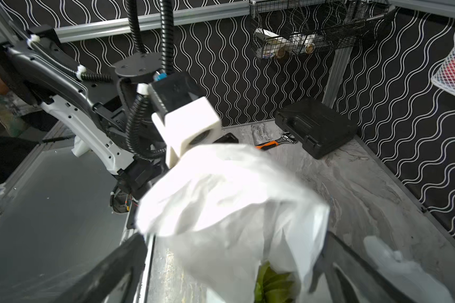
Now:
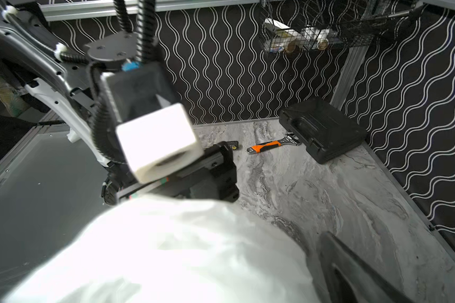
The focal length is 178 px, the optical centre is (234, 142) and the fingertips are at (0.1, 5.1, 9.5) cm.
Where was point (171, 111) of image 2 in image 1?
[200, 102]
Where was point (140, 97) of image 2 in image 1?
[178, 94]
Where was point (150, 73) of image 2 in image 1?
[182, 77]
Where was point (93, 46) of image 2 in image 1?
[118, 66]
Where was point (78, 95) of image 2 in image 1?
[100, 109]
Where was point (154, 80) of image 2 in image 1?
[185, 82]
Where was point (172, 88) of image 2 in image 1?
[197, 87]
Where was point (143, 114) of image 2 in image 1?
[181, 105]
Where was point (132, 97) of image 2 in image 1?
[172, 95]
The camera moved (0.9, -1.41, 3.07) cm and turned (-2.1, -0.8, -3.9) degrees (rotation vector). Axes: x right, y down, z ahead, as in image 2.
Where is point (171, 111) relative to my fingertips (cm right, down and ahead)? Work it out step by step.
Same point in image 1: (200, 102)
Lens distortion: small
With the camera's turn undone = (200, 102) rotated by (2.1, 0.8, 3.9) degrees = (205, 93)
Shift in x = 205 - 171 = 34 px
Pixels from centre = 205 - 234 = -29 px
Depth = (focal length * move right - pixels from centre * move ahead) / shift = (178 * 0.9 - (-29) * 3.07) / 34 = (160.2 - (-89.03)) / 34 = 249.23 / 34 = 7.3 cm
Right of the camera = (x - centre x) * depth / focal length = (171 - 234) * 7.3 / 178 = -2.6 cm
Down from the camera = (y - centre y) * depth / focal length = (111 - 142) * 7.3 / 178 = -1.3 cm
Offset = (right, down, depth) - fingertips = (-2.6, -1.3, 7.3) - (0.1, 5.1, 9.5) = (-2.7, -6.4, -2.2) cm
If I closed now, would that point be between the fingertips? no
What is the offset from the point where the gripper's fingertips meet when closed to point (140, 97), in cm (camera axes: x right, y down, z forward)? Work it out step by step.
Same point in image 1: (178, 94)
Lens distortion: small
With the camera's turn undone = (178, 94) rotated by (2.1, 0.8, 3.9) degrees = (184, 83)
Shift in x = 184 - 140 = 44 px
Pixels from centre = 184 - 234 = -50 px
Depth = (focal length * move right - pixels from centre * move ahead) / shift = (178 * 0.9 - (-50) * 3.07) / 44 = (160.2 - (-153.5)) / 44 = 313.7 / 44 = 7.1 cm
Right of the camera = (x - centre x) * depth / focal length = (140 - 234) * 7.1 / 178 = -3.7 cm
Down from the camera = (y - centre y) * depth / focal length = (97 - 142) * 7.1 / 178 = -1.8 cm
Offset = (right, down, depth) - fingertips = (-3.7, -1.8, 7.1) - (0.1, 5.1, 9.5) = (-3.8, -6.9, -2.4) cm
If I closed now, would that point be between the fingertips? no
